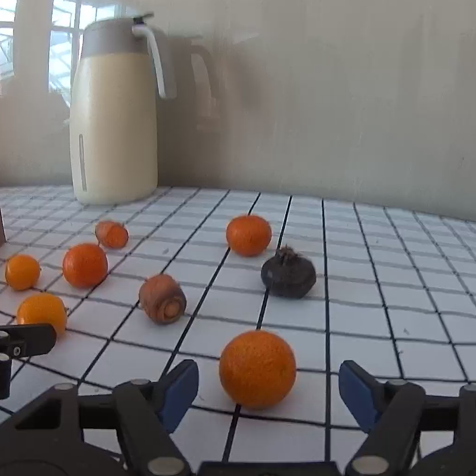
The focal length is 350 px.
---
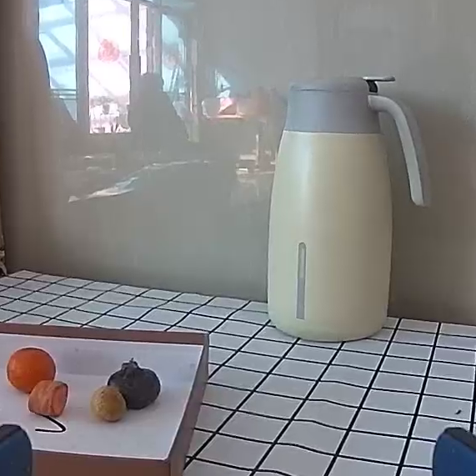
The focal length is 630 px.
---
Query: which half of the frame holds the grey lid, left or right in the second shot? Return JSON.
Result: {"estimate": "right"}
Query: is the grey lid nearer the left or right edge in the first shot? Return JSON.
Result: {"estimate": "left"}
